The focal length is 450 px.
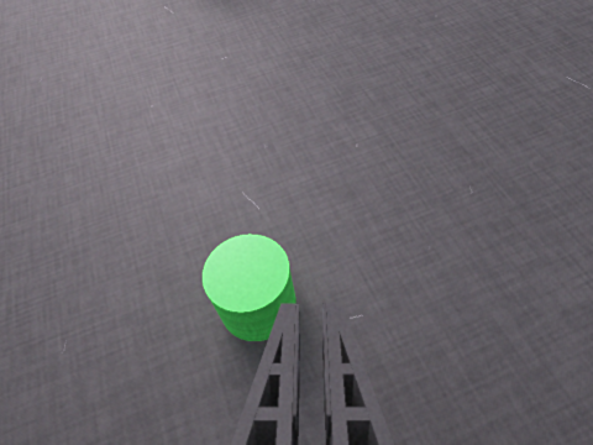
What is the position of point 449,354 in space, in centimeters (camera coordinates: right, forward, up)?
(5.2, 15.3, -4.5)

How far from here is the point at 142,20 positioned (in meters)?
0.289

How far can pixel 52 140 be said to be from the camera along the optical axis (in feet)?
0.759

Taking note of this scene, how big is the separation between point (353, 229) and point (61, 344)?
0.119 meters

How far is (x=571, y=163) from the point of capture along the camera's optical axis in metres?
0.194

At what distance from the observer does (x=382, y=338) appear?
15.8 cm

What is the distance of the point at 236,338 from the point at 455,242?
9.1cm

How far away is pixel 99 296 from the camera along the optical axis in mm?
177

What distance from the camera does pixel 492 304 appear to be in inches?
6.36

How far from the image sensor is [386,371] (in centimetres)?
15.1

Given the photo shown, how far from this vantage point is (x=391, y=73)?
23.9 cm

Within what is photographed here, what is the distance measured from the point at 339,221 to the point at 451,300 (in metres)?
0.054

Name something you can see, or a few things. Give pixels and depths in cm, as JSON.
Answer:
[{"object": "cylinder", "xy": [248, 284], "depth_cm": 14.5}]

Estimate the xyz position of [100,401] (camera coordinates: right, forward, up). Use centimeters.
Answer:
(-6.6, 15.4, -6.1)

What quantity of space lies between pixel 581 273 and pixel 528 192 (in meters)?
0.039
